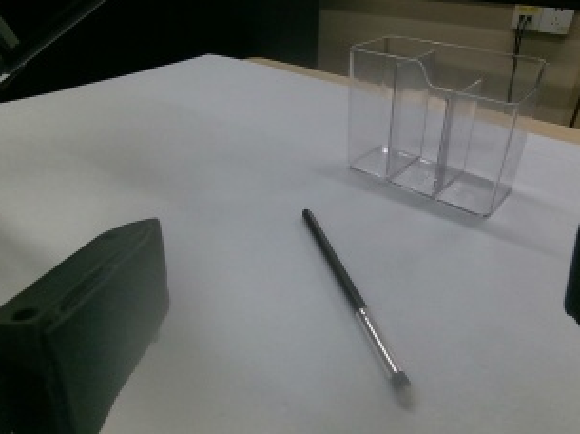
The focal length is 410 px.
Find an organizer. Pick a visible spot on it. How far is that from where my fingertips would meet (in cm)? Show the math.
Where the fingertips would meet: pixel (360, 228), depth ~ 11.2 cm
Organizer: pixel (442, 96), depth ~ 27.4 cm
Ahead = object depth - fingertip depth = 27.4 - 11.2 = 16.2 cm
Right of the fingertips ~ 6.7 cm
Down from the fingertips ~ -7.8 cm
Distance = sqrt(ahead**2 + right**2 + down**2) = sqrt(16.2**2 + 6.7**2 + (-7.8)**2) = 19.2 cm
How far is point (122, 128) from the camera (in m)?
0.430
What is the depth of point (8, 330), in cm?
5.2
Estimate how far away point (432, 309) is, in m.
0.223
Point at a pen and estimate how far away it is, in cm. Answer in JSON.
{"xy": [398, 377], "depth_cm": 18.6}
